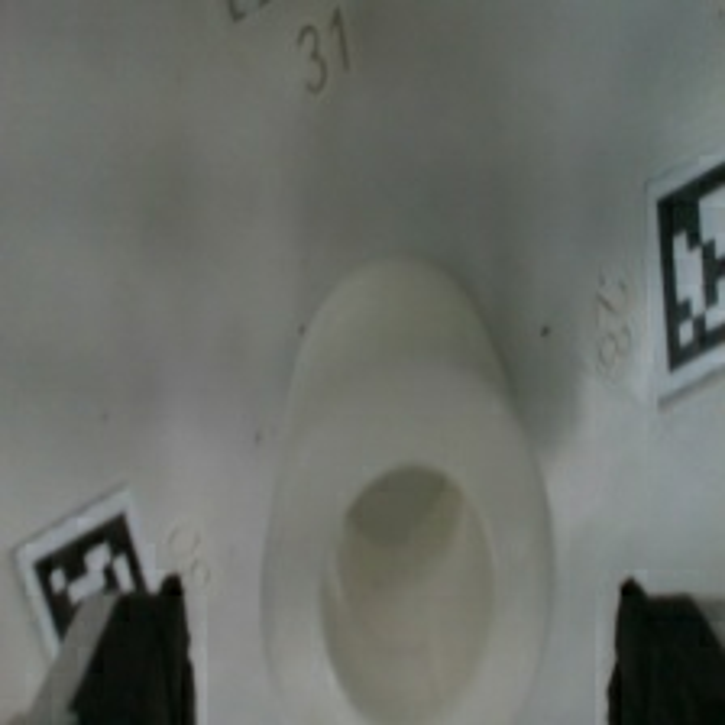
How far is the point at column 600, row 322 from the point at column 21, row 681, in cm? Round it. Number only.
12
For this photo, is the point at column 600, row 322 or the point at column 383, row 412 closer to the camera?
point at column 383, row 412
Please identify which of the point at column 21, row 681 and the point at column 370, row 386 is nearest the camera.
point at column 370, row 386
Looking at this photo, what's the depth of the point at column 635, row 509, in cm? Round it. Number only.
10
